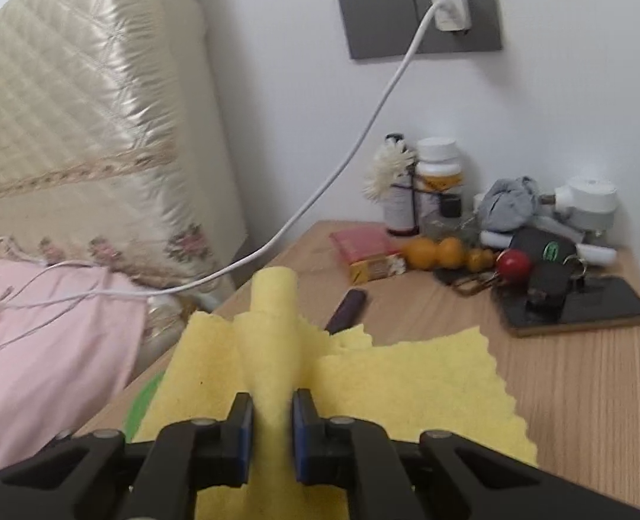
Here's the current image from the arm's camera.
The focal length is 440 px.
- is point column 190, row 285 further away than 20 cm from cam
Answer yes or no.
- yes
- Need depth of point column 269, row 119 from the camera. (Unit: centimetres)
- 50.2 cm
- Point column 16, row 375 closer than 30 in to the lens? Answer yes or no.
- yes
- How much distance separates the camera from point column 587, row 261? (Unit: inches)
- 12.6 in
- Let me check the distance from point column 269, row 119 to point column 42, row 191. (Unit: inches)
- 14.1 in
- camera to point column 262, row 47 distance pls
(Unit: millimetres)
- 460 mm
